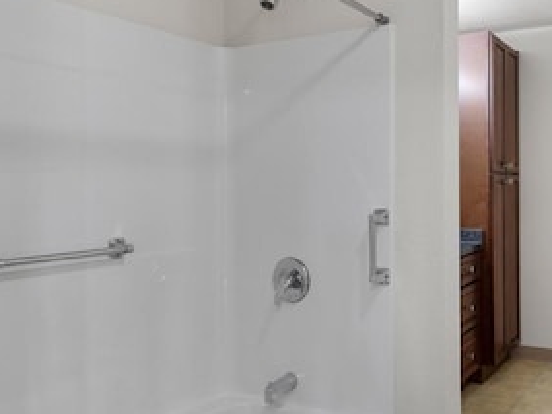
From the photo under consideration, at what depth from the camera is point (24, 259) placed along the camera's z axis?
1823mm

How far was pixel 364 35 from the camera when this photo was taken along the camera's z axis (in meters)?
1.93

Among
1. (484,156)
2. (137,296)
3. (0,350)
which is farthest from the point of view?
(484,156)

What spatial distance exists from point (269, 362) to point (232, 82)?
112 centimetres

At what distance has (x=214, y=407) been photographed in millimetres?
2293

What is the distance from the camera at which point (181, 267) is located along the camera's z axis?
2304mm

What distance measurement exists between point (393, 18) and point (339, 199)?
66cm

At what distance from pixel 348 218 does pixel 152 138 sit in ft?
2.51

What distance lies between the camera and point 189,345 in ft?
7.63

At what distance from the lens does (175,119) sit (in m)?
2.27

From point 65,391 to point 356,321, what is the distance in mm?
921

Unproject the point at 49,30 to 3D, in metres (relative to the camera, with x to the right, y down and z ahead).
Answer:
(-0.65, -0.54, 1.89)

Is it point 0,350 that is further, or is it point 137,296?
point 137,296

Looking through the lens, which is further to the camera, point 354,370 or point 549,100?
point 549,100

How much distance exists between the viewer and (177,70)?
7.40 feet

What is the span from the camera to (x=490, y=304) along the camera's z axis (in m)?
3.32

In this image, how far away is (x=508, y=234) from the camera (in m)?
3.59

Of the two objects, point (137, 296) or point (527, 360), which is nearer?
point (137, 296)

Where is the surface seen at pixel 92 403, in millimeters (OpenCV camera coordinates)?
(-552, 623, 2033)

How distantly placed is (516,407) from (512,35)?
8.26 feet

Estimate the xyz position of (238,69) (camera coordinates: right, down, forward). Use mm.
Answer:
(-132, -556, 2344)

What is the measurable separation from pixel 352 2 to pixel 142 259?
116 cm

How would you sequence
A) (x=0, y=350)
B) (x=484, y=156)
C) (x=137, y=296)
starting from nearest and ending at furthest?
1. (x=0, y=350)
2. (x=137, y=296)
3. (x=484, y=156)
